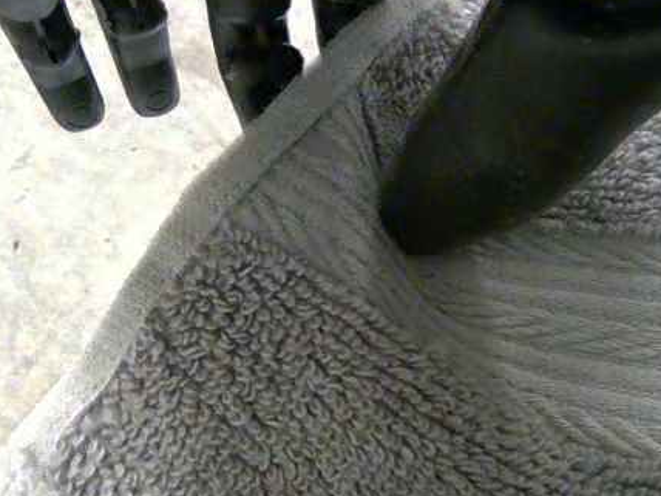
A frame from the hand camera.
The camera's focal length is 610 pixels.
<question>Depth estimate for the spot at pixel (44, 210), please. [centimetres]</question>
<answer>The depth is 50.5 centimetres.</answer>
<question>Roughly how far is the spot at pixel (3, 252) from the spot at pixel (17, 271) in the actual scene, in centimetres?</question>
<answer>1.8 centimetres or so.</answer>
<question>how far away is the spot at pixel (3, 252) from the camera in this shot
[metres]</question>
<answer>Looks like 0.486 metres.</answer>
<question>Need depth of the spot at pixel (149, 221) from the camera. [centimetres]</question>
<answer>Its depth is about 55.4 centimetres.</answer>
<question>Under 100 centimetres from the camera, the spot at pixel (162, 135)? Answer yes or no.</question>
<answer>Yes.</answer>
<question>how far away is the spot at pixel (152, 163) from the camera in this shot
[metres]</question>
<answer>Close to 0.560 metres.</answer>
